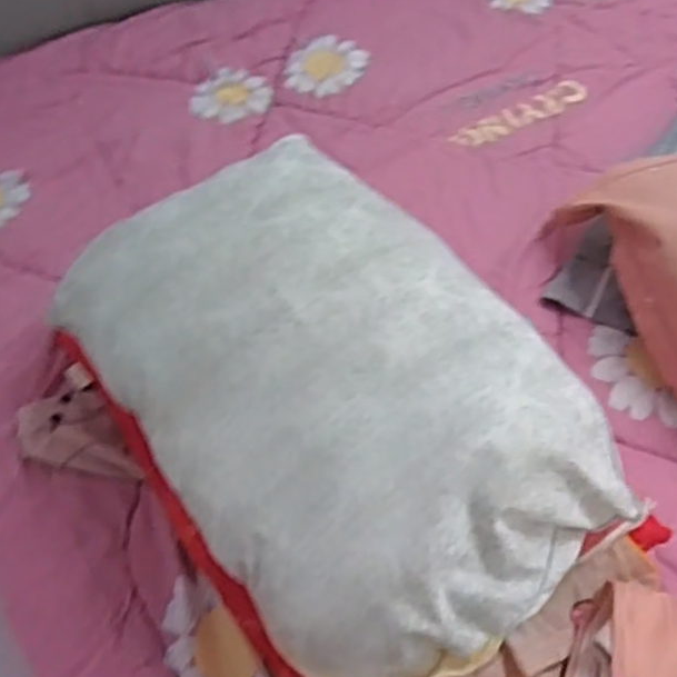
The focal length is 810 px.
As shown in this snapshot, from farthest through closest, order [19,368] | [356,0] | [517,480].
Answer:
[356,0]
[19,368]
[517,480]

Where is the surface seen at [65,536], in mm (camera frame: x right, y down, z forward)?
(-288, 209, 862)

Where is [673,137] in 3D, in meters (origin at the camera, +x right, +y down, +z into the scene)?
(0.503, -0.302, 1.204)

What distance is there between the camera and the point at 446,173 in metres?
1.180

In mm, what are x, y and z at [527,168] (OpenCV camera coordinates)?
(281, -252, 1196)

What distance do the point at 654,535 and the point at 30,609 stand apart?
63.2 cm

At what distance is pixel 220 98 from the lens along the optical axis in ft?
4.184

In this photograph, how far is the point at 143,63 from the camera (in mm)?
1327

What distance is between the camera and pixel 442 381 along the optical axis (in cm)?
67.5

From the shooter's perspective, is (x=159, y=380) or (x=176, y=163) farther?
(x=176, y=163)

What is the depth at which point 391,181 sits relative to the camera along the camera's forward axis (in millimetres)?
1162

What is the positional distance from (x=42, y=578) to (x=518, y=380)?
1.736 feet

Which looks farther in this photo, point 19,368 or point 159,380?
point 19,368

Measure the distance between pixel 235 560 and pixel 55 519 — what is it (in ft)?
0.984

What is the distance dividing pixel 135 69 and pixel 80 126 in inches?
5.86

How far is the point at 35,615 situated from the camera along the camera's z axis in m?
0.829

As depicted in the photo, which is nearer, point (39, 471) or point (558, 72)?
point (39, 471)

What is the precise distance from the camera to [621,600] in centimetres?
75.0

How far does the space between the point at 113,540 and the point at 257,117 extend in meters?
0.693

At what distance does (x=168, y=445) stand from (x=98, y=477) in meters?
0.233

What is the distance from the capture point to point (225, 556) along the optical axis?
665 millimetres

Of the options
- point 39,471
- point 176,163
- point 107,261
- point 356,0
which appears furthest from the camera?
point 356,0

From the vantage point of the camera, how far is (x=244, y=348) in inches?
27.11
